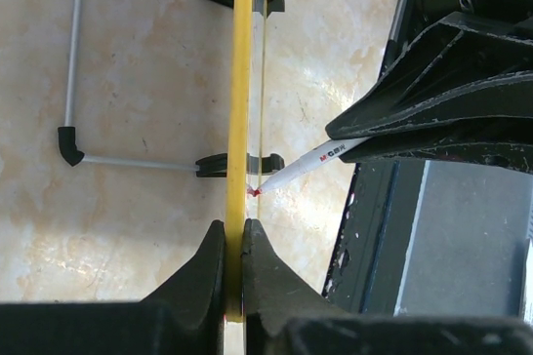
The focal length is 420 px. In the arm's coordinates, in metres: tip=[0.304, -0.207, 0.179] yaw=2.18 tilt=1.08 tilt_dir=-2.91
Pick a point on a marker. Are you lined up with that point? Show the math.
Marker: at (334, 148)
Going straight down, the gripper lands at: (96, 222)
Offset right in the image ≈ 0.087 m
Offset up in the image ≈ 0.041 m
Image right, in the arm's axes = (cos(yaw), sin(yaw)) = (cos(2.18), sin(2.18)) = (-0.572, 0.820)
Image up, in the arm's axes = (-sin(yaw), cos(yaw)) = (-0.820, -0.572)
Move = offset right × image right + offset up × image up = 0.087 × (-0.572, 0.820) + 0.041 × (-0.820, -0.572) = (-0.083, 0.048) m
New position = tip + move = (0.304, -0.207) + (-0.083, 0.048) = (0.221, -0.159) m
Length of the move = √((-0.083)² + 0.048²) = 0.096 m
Lined up (within 0.02 m)? 0.096 ≥ 0.02, so no
